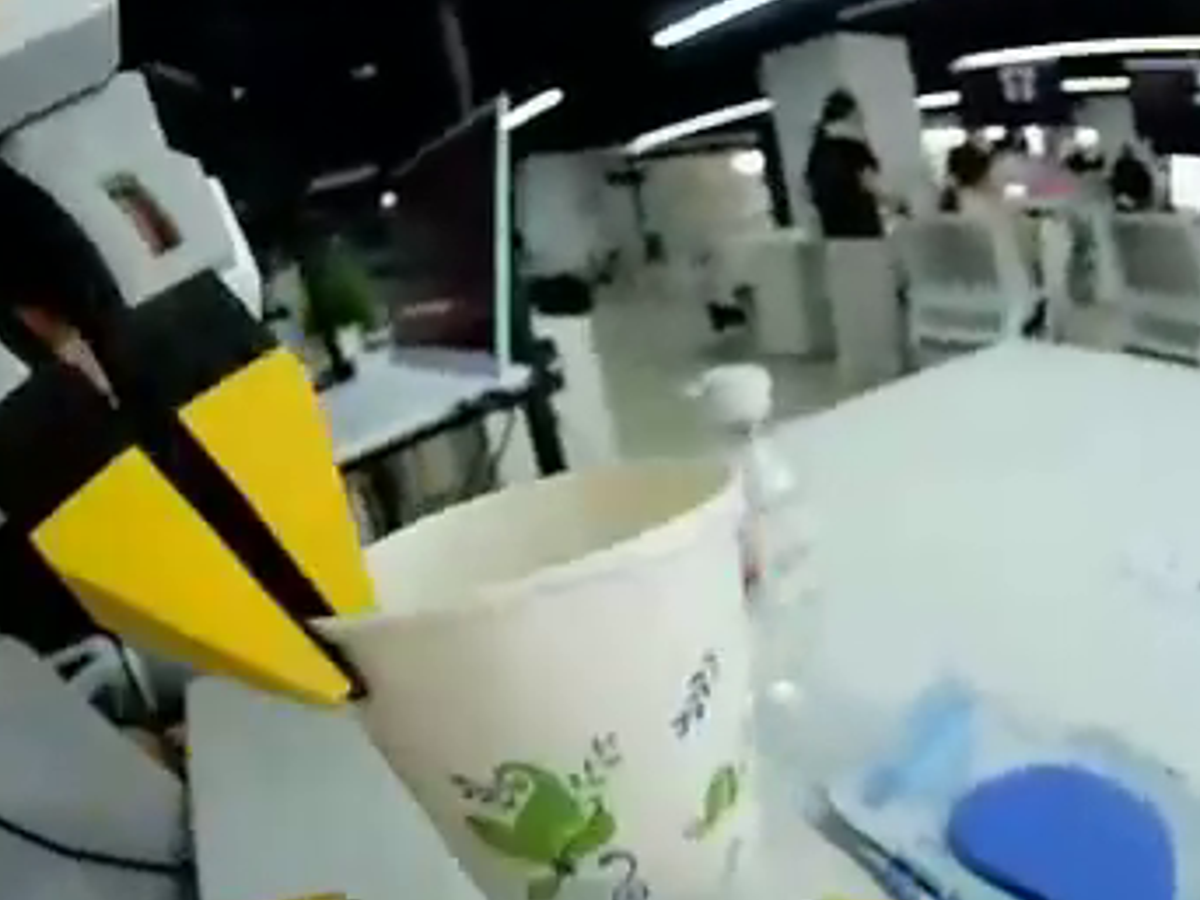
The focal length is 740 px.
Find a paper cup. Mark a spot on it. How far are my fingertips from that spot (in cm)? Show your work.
Where the fingertips would meet: pixel (628, 859), depth ≈ 12.8 cm
Paper cup: pixel (582, 723), depth ≈ 9.2 cm
Forward = object depth - fingertip depth = 9.2 - 12.8 = -3.6 cm
Right of the fingertips ≈ -0.9 cm
Down from the fingertips ≈ -3.4 cm
Distance = √(forward² + right² + down²) = √((-3.6)² + (-0.9)² + (-3.4)²) = 5.0 cm
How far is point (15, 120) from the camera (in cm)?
8.8
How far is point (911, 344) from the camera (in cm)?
302.9
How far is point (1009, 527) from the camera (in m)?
0.490
